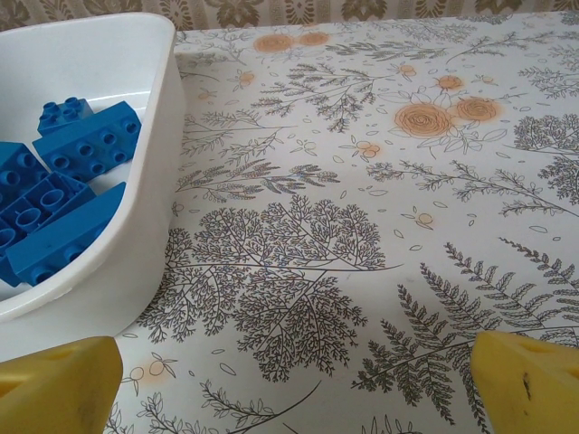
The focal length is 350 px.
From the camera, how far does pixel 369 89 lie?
28.6 cm

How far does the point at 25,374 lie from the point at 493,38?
1.312 ft

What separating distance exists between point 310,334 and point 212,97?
0.723 ft

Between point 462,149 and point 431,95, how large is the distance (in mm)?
65

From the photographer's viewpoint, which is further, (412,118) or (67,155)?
(412,118)

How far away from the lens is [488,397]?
8.8 centimetres

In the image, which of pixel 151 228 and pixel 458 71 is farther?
pixel 458 71

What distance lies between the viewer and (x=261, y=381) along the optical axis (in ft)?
0.502

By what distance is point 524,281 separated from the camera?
17.1 cm

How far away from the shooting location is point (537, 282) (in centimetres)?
17.0

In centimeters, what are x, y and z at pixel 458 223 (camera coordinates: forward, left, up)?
(19.6, -9.3, -0.4)

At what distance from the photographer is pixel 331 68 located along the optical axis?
31.2cm

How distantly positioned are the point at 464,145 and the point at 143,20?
0.801 ft

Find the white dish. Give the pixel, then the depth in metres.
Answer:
(137,262), 0.156 metres

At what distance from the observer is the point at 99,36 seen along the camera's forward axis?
26.7 centimetres

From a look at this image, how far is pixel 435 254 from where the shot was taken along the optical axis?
0.608ft

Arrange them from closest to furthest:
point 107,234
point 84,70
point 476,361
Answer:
point 476,361 < point 107,234 < point 84,70

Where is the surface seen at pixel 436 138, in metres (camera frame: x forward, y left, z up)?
(0.242, -0.099, 0.054)
